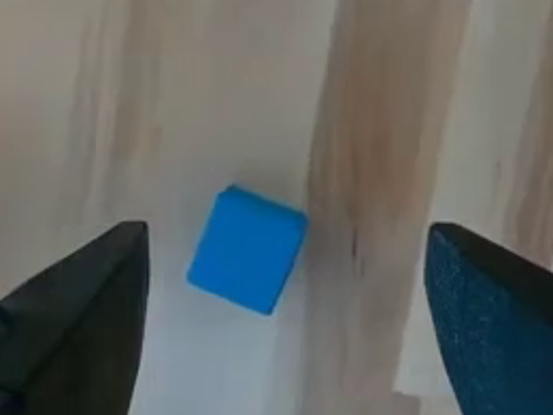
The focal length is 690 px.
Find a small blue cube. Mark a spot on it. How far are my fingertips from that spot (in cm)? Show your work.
Where the fingertips would meet: pixel (300, 258), depth: about 11.0 cm
Small blue cube: pixel (258, 228), depth: about 21.7 cm
Forward = object depth - fingertip depth = 21.7 - 11.0 = 10.7 cm
Right of the fingertips: about -0.3 cm
Down from the fingertips: about 0.9 cm
Straight-line distance = sqrt(forward^2 + right^2 + down^2) = sqrt(10.7^2 + (-0.3)^2 + 0.9^2) = 10.7 cm
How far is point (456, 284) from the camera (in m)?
0.096
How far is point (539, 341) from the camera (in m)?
0.077
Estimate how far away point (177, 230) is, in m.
0.250
